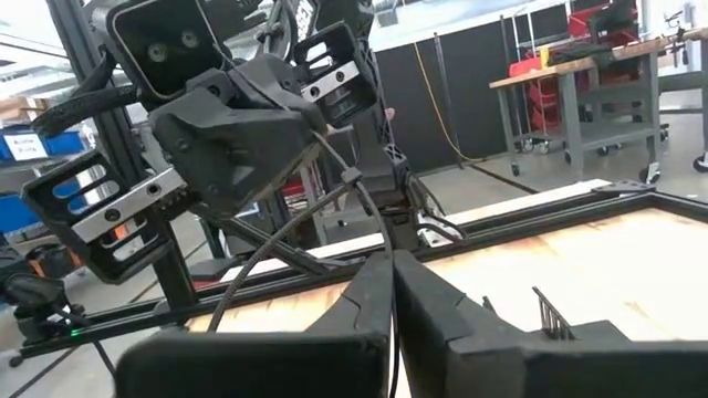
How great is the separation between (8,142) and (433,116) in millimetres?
3423

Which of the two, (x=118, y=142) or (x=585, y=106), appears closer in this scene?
(x=118, y=142)

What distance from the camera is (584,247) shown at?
462mm

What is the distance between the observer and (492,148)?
11.899 ft

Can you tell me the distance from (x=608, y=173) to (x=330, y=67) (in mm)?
3093

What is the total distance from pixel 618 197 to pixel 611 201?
18mm

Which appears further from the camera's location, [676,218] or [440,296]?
[676,218]

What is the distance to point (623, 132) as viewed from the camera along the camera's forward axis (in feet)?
8.821

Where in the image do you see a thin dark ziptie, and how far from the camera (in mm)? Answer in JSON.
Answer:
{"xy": [549, 314], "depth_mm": 309}

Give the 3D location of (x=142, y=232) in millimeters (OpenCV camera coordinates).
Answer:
(-110, 16, 182)

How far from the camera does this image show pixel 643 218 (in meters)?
0.492

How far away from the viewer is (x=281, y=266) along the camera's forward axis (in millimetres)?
602

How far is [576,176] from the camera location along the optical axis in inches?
105.98

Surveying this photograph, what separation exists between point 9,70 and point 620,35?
4.931m

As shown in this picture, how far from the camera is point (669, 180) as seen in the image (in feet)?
7.429

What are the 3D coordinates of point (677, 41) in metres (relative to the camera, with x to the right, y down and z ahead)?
(2.128, -1.057, 2.357)

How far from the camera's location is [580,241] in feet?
1.566

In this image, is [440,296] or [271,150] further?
[271,150]
